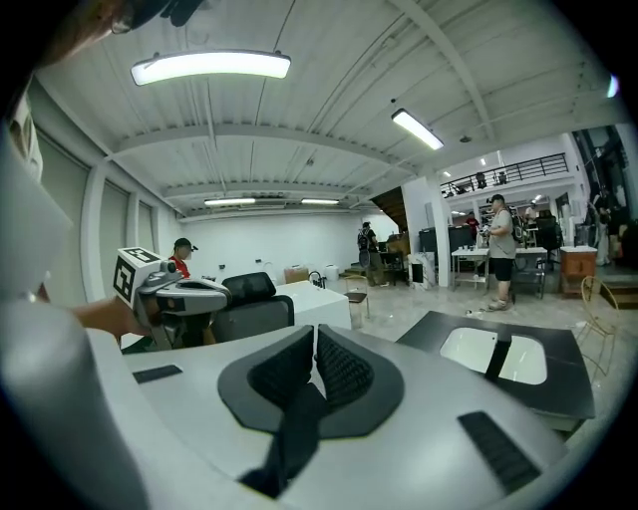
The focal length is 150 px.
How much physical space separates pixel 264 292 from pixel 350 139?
2.599 metres

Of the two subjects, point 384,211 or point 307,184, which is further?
point 384,211

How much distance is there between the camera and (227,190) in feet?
9.486

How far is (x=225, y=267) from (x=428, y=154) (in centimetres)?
600.5

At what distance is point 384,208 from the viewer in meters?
4.893

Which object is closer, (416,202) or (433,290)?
(433,290)

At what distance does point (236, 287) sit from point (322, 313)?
3.530ft

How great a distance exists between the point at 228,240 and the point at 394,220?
5.535 meters

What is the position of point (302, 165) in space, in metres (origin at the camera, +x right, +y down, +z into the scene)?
(-0.339, -1.761, 2.843)

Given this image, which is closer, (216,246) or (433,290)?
(433,290)

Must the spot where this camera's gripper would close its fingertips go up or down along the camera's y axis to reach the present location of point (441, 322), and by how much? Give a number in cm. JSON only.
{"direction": "down", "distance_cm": 31.9}

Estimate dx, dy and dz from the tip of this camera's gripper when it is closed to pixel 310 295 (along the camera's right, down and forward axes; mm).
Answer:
(-114, 572, 1978)

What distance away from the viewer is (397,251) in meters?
3.842

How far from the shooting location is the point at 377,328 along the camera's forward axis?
1.925 metres

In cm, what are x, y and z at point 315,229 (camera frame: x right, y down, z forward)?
(-12.8, -78.4, 536.0)

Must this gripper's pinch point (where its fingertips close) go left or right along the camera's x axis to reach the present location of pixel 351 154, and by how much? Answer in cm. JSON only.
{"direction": "right", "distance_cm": 56.4}

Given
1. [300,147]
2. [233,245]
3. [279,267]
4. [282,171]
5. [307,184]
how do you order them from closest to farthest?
[300,147], [282,171], [307,184], [233,245], [279,267]

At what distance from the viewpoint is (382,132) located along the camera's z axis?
194.6 centimetres

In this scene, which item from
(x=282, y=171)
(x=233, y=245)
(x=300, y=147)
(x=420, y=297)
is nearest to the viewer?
(x=300, y=147)

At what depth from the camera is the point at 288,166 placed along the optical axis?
9.214 feet

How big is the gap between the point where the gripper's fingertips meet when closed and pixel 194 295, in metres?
0.168

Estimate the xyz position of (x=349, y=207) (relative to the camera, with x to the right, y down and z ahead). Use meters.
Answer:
(1.083, -1.564, 5.206)

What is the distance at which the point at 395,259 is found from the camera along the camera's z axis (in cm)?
395.7

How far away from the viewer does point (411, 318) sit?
1.977m

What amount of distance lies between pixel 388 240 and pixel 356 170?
219.4cm

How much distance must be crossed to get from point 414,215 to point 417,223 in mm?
244

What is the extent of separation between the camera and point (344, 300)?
1.785 meters
